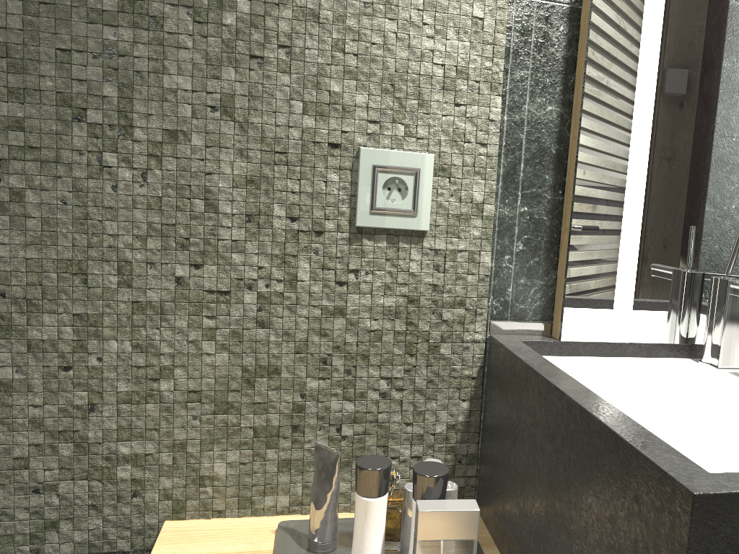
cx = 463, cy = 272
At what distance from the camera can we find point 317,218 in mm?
1025

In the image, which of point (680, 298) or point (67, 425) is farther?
point (680, 298)

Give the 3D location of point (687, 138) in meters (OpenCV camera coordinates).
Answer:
(0.40, -0.24, 1.12)

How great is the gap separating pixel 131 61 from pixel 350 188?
37 centimetres

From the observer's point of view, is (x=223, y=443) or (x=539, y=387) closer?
(x=539, y=387)

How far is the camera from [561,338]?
43.6 inches

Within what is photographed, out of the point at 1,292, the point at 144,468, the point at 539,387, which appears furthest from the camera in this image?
the point at 144,468

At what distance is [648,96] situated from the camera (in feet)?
3.58

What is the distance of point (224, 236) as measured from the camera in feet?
3.26

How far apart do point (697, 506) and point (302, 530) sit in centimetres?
70

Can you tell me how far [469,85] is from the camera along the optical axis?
41.7 inches

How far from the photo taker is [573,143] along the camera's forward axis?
3.59ft

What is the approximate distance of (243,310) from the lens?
1016 millimetres

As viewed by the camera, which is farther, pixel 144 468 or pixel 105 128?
pixel 144 468

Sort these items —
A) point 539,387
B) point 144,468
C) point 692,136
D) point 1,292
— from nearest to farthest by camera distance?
point 539,387 → point 1,292 → point 144,468 → point 692,136

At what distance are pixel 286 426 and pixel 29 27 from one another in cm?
70

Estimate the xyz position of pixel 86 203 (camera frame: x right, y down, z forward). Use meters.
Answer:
(-0.56, -0.10, 0.94)

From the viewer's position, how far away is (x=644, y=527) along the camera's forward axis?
1.96ft

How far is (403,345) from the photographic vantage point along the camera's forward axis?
1.08m

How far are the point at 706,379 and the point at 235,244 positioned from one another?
80 cm

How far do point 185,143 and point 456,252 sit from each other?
1.51 ft

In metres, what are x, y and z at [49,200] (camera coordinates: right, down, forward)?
(-0.61, -0.11, 0.93)

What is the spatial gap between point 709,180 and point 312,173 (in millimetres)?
698
